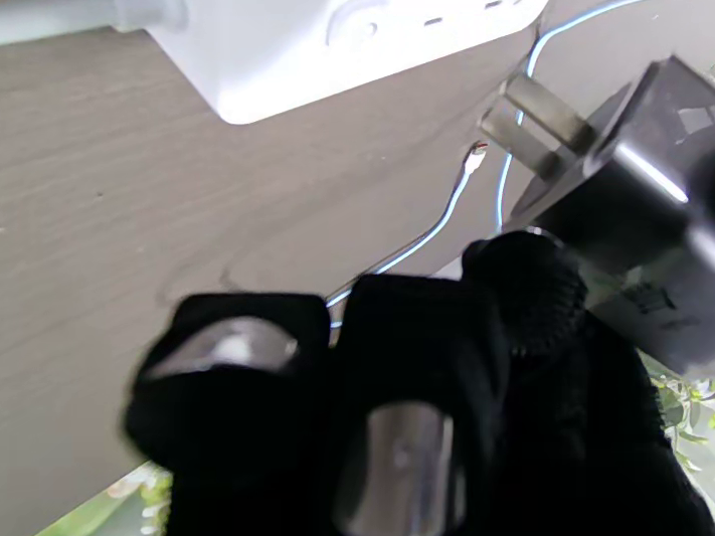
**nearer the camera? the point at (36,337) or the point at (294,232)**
The point at (36,337)

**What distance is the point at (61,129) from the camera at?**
14.7 cm

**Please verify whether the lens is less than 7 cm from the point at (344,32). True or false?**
False

